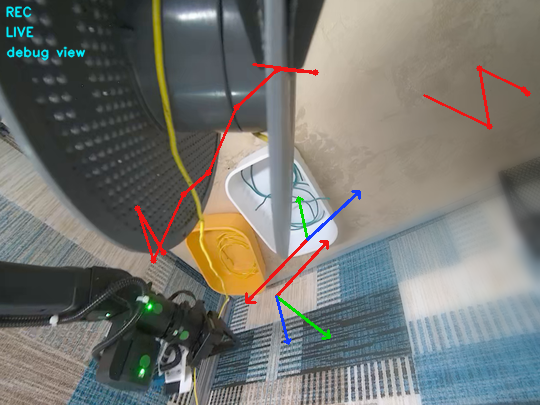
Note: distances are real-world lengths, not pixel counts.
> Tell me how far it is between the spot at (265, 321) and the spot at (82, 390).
0.441 m
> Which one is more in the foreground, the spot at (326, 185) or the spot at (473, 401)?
The spot at (473, 401)
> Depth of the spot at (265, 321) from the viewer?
0.810 m
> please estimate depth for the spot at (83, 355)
0.619 m
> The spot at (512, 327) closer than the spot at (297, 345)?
Yes
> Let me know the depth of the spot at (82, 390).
0.592 m
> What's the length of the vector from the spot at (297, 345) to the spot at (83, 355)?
0.479 m
